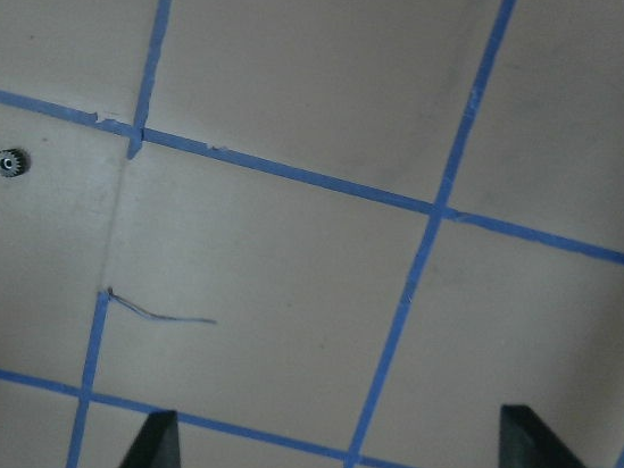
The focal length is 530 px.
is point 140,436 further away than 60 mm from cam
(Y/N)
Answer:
Y
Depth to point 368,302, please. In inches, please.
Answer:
Estimated at 17.7 in.
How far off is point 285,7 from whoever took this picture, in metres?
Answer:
About 0.390 m.
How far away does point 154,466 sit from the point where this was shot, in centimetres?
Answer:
Around 12.1 cm.
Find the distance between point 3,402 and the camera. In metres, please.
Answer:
The depth is 0.470 m.
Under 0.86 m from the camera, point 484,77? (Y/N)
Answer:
Y
